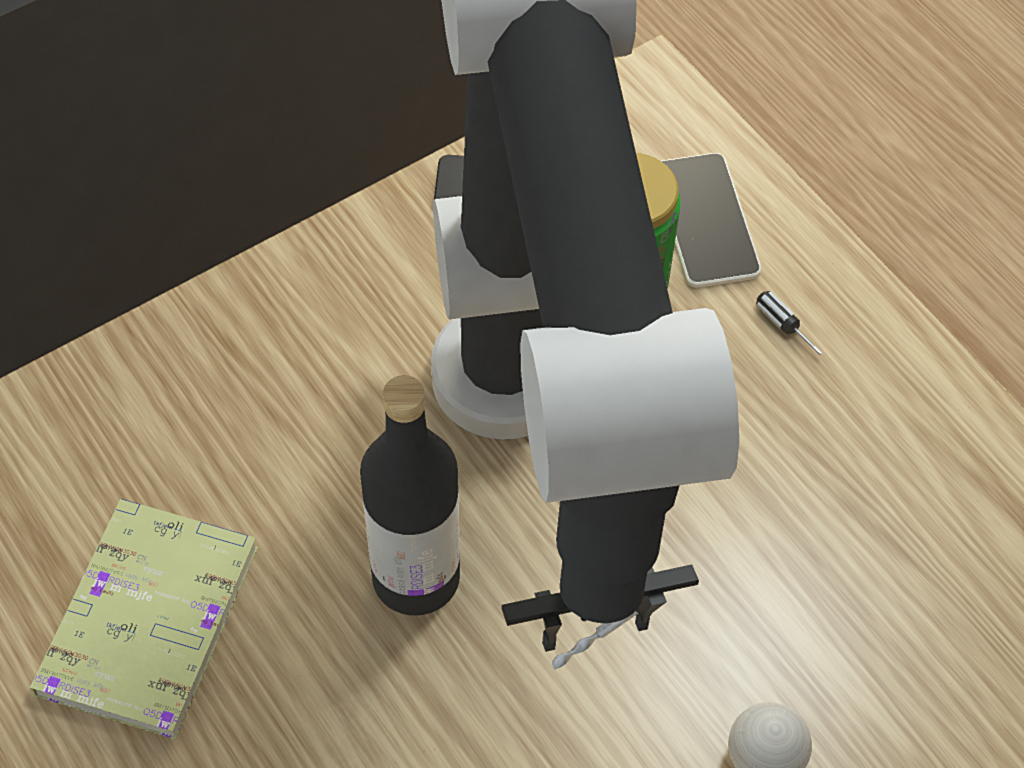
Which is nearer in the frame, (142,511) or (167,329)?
(142,511)

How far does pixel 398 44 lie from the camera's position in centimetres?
206.4

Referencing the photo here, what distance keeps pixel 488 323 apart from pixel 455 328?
13.3 centimetres

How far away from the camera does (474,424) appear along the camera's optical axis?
1643mm

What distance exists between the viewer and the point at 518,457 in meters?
1.649

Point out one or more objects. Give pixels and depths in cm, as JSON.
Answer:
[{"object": "screwdriver", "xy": [781, 315], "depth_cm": 171.2}, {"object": "bottle", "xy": [411, 506], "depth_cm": 140.5}]

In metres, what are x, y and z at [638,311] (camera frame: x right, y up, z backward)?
(0.072, 0.041, -1.050)

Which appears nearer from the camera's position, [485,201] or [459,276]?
[485,201]

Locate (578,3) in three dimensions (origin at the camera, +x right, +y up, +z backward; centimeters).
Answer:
(4.0, 22.8, -110.4)

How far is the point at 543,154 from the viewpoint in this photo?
107.9cm

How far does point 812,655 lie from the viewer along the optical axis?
1.552 metres

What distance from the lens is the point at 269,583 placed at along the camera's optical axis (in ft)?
5.184

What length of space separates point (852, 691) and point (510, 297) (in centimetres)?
43.6

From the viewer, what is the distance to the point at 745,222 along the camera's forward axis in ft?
5.845

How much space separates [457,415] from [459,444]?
2.7 cm

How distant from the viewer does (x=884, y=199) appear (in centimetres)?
264.5

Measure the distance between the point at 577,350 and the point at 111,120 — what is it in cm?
98.6

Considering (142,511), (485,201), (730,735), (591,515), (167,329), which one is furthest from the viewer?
(167,329)
